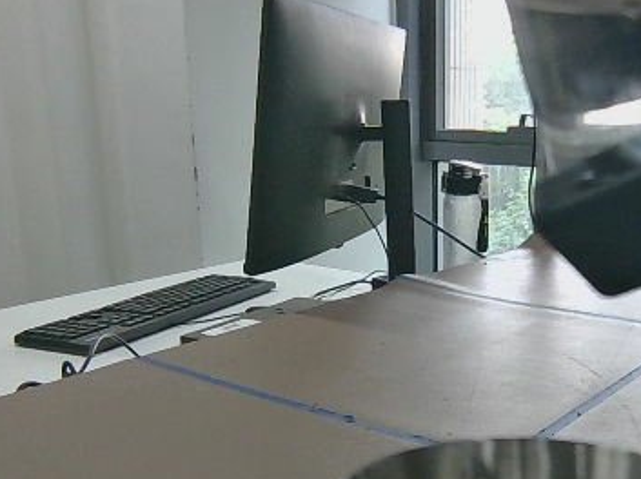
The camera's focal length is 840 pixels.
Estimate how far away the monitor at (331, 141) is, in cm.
108.2
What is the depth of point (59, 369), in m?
1.083
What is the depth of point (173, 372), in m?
0.752
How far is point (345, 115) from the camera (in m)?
1.141
